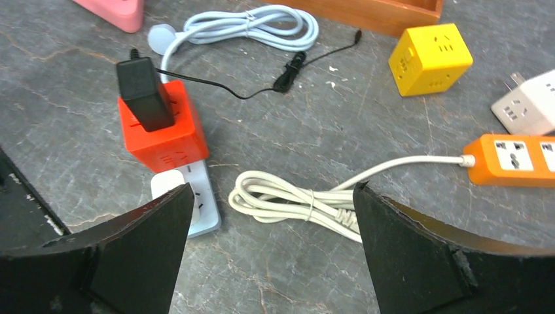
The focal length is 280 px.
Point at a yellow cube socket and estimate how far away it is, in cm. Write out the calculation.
Position in the image: (430, 59)
Opposite edges: (426, 26), (434, 92)
Size in pixels = √((434 − 426)² + (92 − 26)²) = 66 px
Actual size ≈ 7.7 cm
Distance from the camera = focal length × actual size / size in pixels = 280 × 7.7 / 66 = 32.7 cm
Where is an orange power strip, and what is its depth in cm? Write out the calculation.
Position in the image: (515, 157)
Opposite edges: (508, 185), (510, 135)
Size in pixels = √((510 − 508)² + (185 − 135)²) = 50 px
Actual size ≈ 5.5 cm
Distance from the camera = focal length × actual size / size in pixels = 280 × 5.5 / 50 = 30.8 cm
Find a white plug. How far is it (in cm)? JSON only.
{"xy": [523, 110], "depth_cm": 31.2}
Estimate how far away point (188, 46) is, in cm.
38.3
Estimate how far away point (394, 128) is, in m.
0.341
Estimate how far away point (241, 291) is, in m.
0.273
